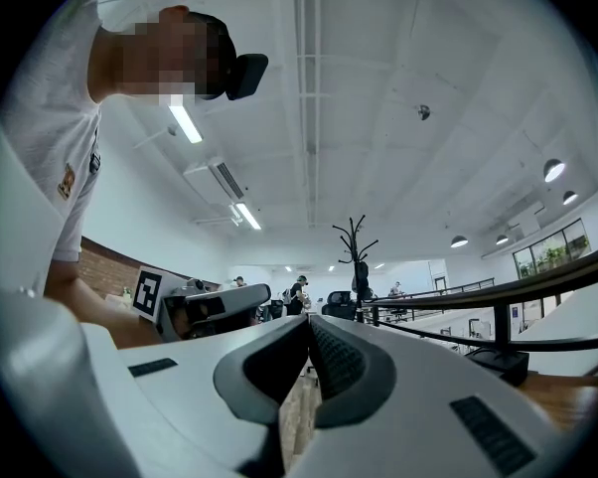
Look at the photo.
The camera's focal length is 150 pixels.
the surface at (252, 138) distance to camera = 3.00 m
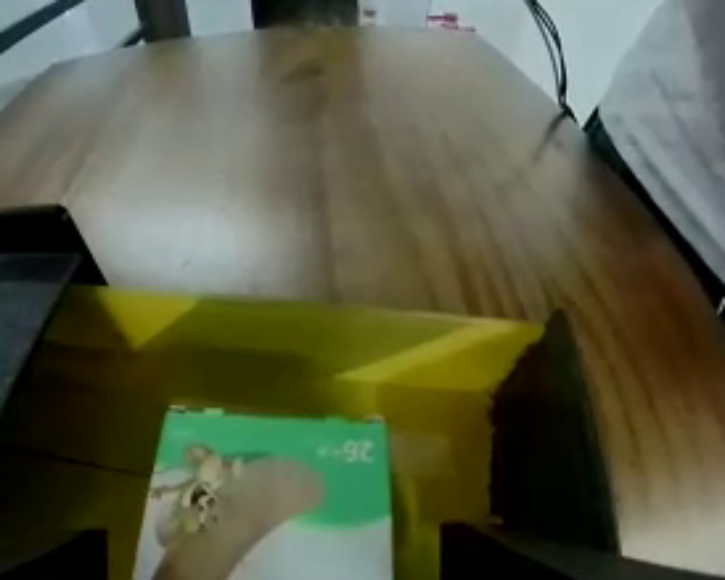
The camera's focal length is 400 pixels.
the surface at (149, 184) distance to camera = 0.28 m
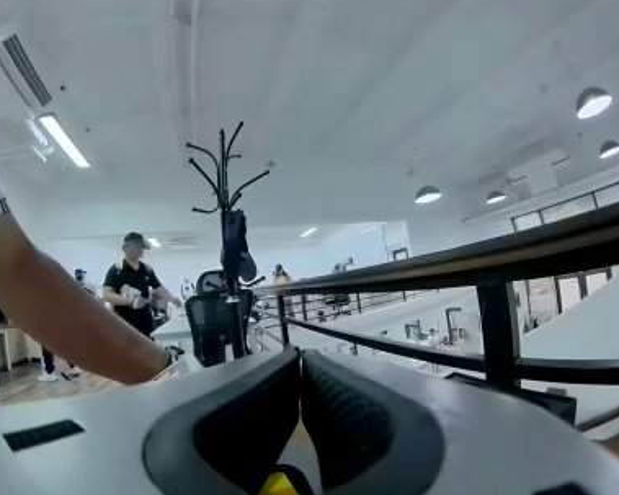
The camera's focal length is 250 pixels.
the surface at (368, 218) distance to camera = 7.51 m
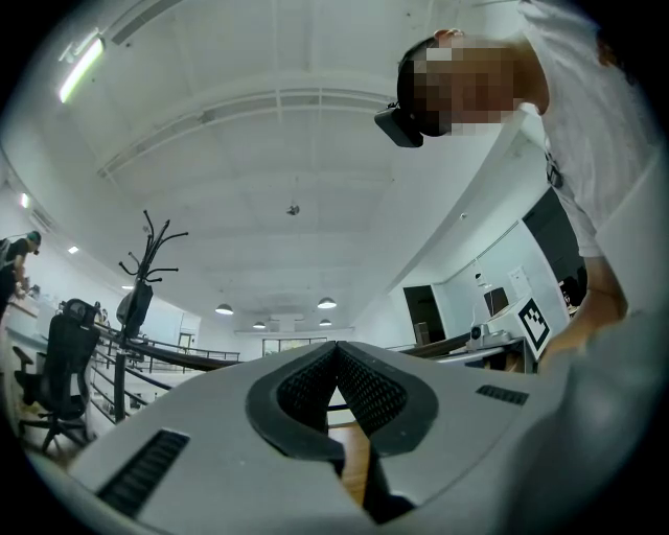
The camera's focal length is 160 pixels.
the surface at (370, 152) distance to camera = 2.88 m
